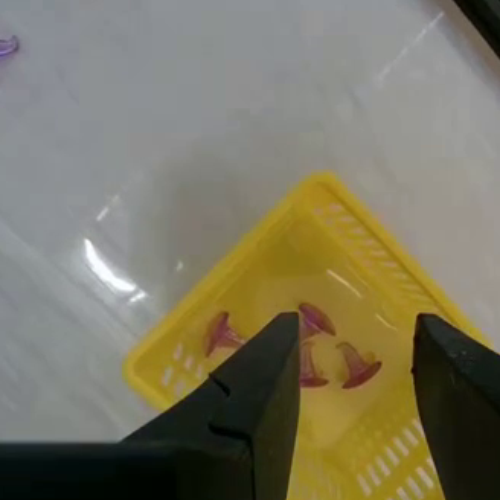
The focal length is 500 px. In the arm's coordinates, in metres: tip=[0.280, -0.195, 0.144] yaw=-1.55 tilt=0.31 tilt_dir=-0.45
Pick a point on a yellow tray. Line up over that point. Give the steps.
Yellow tray: at (270, 269)
Going straight down, the gripper lands at: (298, 271)
Offset right in the image: about -0.014 m
Offset up in the image: about 0.001 m
Image right, in the arm's axes = (cos(yaw), sin(yaw)) = (cos(-1.55), sin(-1.55)) = (0.021, -1.000)
Image up, in the arm's axes = (-sin(yaw), cos(yaw)) = (1.000, 0.021)
Move = offset right * image right + offset up * image up = -0.014 * (0.021, -1.000) + 0.001 * (1.000, 0.021) = (0.001, 0.014) m
Goal = tip + move = (0.280, -0.195) + (0.001, 0.014) = (0.281, -0.181) m
Distance to move = sqrt(0.001^2 + 0.014^2) = 0.014 m
Already lined up (within 0.02 m)? 0.014 < 0.02, so yes
